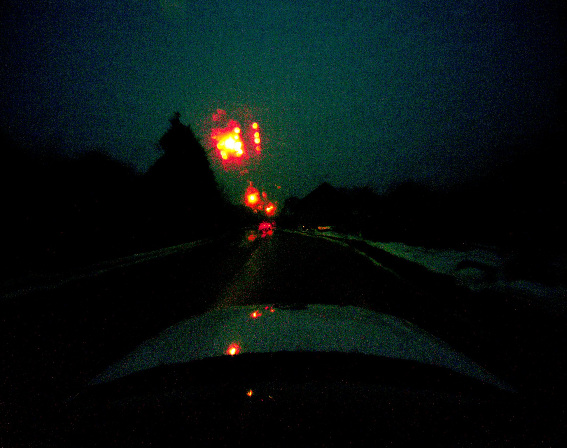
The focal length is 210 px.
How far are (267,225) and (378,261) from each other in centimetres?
4116

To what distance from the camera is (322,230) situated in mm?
34396

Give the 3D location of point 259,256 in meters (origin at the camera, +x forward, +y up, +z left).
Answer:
(10.20, -1.58, 1.36)

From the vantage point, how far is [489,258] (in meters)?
8.42

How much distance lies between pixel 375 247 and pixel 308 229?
26.1m

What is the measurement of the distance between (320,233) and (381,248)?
59.2 feet

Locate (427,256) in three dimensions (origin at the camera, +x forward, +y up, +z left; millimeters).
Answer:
(8615, -1346, -5670)

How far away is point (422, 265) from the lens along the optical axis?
7.19 meters

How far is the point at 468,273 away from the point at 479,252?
6155 millimetres

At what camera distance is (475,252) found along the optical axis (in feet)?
31.9

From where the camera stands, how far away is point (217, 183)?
21.5 m

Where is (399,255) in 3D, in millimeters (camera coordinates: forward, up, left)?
(9177, -1391, -4866)

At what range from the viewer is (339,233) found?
27.6m

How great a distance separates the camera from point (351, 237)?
20.0 meters

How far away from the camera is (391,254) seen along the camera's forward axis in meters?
9.62

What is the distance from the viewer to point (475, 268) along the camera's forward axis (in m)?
6.31

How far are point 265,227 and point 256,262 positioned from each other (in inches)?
1578

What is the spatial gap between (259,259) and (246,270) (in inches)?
79.3
